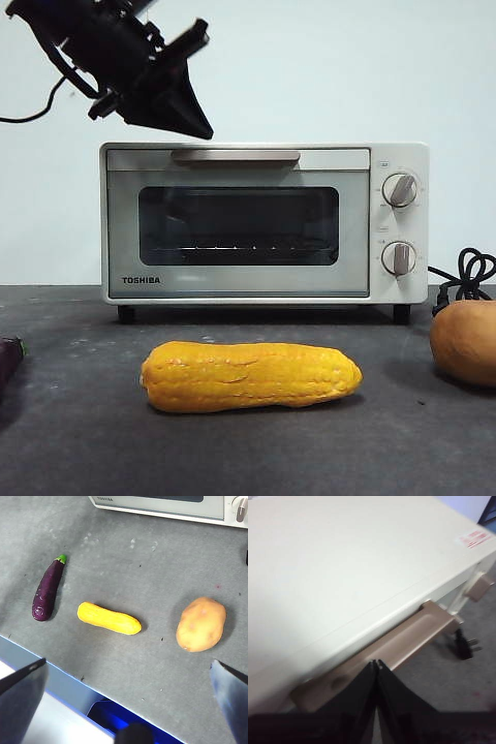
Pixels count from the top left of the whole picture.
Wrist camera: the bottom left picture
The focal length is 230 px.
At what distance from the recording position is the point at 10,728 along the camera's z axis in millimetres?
97

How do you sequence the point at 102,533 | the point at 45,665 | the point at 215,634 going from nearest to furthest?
the point at 45,665
the point at 215,634
the point at 102,533

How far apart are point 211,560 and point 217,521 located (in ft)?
0.212

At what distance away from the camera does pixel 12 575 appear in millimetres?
595

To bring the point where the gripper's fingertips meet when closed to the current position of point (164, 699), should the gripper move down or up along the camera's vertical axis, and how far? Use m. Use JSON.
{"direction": "down", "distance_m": 0.100}

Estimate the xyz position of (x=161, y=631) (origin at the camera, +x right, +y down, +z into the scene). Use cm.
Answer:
(6.6, 2.0, 40.5)

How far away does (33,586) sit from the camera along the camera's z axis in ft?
1.826

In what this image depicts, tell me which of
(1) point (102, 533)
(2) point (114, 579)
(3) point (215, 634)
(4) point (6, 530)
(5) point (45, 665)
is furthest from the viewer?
(4) point (6, 530)

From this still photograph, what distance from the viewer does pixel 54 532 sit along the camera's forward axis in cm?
59.4

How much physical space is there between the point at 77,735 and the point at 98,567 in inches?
12.85

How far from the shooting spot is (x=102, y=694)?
40.6 centimetres

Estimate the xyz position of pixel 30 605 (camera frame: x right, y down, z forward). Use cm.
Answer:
(-21.2, -3.4, 53.8)

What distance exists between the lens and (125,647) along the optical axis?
0.419 meters

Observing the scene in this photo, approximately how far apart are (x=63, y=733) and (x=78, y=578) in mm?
308

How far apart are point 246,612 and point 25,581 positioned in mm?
486

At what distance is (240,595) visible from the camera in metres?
0.377

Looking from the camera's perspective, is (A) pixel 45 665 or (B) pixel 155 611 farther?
(B) pixel 155 611

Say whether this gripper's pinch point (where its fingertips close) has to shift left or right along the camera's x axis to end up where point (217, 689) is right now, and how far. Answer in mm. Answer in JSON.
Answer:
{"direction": "right", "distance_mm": 46}

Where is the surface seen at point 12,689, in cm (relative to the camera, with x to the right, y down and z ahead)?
(-4.5, 2.8, 9.6)

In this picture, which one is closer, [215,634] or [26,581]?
[215,634]

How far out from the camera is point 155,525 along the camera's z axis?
1.602ft

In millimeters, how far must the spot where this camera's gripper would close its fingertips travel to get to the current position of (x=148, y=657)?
270

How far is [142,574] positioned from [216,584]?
13.9 centimetres

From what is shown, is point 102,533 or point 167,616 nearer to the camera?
point 167,616

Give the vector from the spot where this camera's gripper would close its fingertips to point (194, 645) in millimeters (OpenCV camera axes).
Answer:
(97, 11, 197)

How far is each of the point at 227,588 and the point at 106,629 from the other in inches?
8.94

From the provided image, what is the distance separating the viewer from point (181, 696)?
1.177 ft
